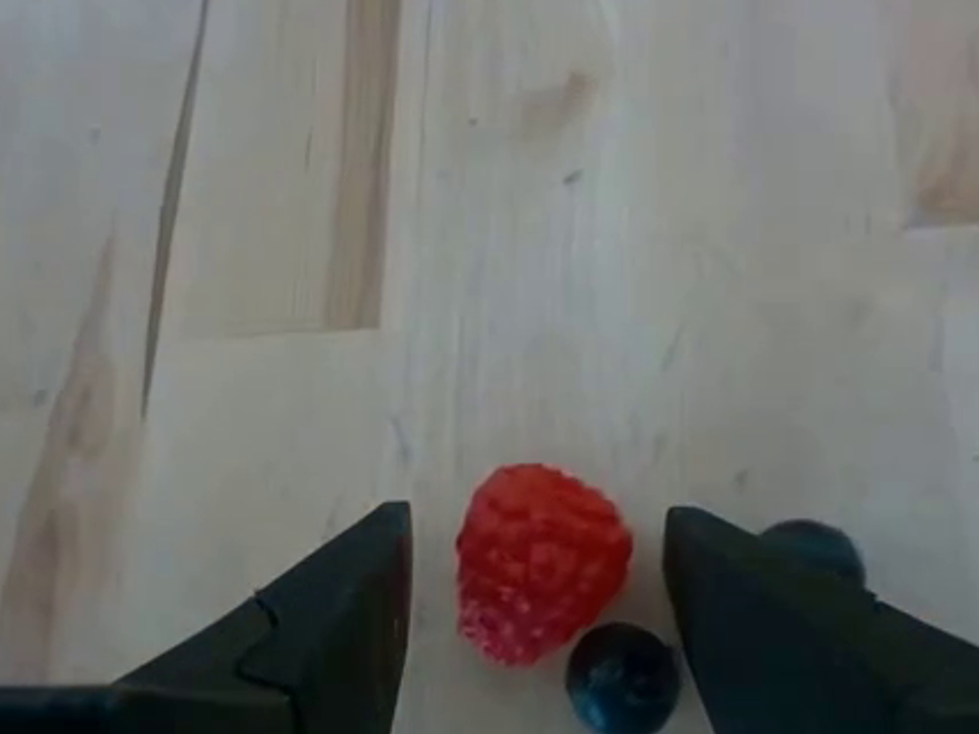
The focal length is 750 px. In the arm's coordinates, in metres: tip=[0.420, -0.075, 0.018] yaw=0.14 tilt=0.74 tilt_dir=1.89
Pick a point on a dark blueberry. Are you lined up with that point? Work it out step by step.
Dark blueberry: pixel (620, 680)
Spot straight below the gripper: (542, 536)
Error right in the picture ~ 0.009 m
Error up in the picture ~ -0.020 m
Picture right, in the arm's axes = (cos(yaw), sin(yaw)) = (cos(0.14), sin(0.14)) = (0.990, 0.140)
Picture up, in the arm's axes = (-sin(yaw), cos(yaw)) = (-0.140, 0.990)
Move = error right * picture right + error up * picture up = 0.009 * (0.990, 0.140) + (-0.020) * (-0.140, 0.990) = (0.012, -0.019) m
Goal = tip + move = (0.420, -0.075) + (0.012, -0.019) = (0.432, -0.094) m
Length of the move = sqrt(0.012**2 + (-0.019)**2) = 0.022 m
Lined up (within 0.02 m)? 0.022 >= 0.02, so no
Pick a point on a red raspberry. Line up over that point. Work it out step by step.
Red raspberry: pixel (542, 558)
Spot straight below the gripper: (542, 536)
Error right in the picture ~ 0.000 m
Error up in the picture ~ -0.005 m
Picture right, in the arm's axes = (cos(yaw), sin(yaw)) = (cos(0.14), sin(0.14)) = (0.990, 0.140)
Picture up, in the arm's axes = (-sin(yaw), cos(yaw)) = (-0.140, 0.990)
Move = error right * picture right + error up * picture up = 0.000 * (0.990, 0.140) + (-0.005) * (-0.140, 0.990) = (0.001, -0.005) m
Goal = tip + move = (0.420, -0.075) + (0.001, -0.005) = (0.421, -0.080) m
Length of the move = sqrt(0.001**2 + (-0.005)**2) = 0.005 m
Lined up already (within 0.02 m)? 0.005 < 0.02, so yes
